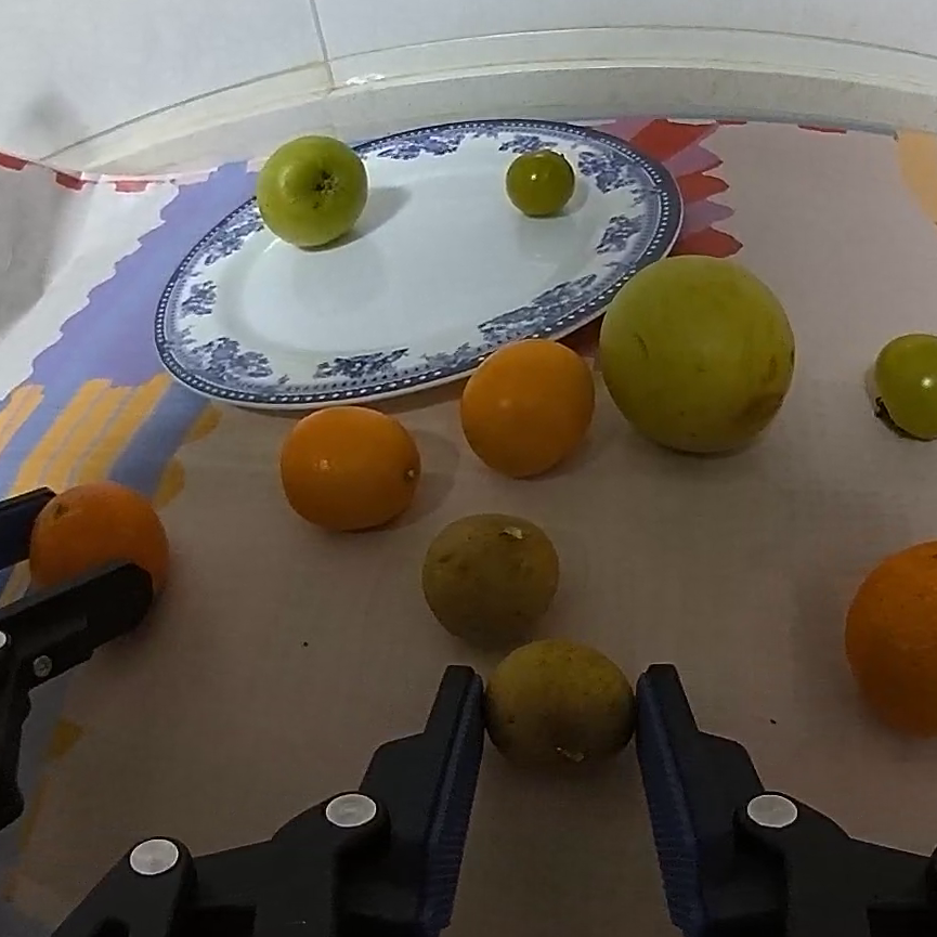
Seen through the front of a slide of this image, which side holds the green apple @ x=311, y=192, left or right? left
Measuring in pixels up from the bottom edge of the photo, is the green apple at a greater height than the large orange @ x=347, y=460? yes
With view-space z negative in front of the camera, would the green apple or the large green fruit @ x=697, y=348 have a z of greater magnitude? Answer the large green fruit @ x=697, y=348 or the green apple. the green apple
If the green apple and the large green fruit @ x=697, y=348 were packed in a box in reverse order from how the photo shows them, which side would the large green fruit @ x=697, y=348 be on, right or left? left
Suppose you skip the large green fruit @ x=697, y=348 except when it is nearer the camera than the green apple. Do you skip the large green fruit @ x=697, y=348? no
If the photo were flipped upside down, which of the large green fruit @ x=697, y=348 or the green apple would end up nearer the bottom edge? the green apple
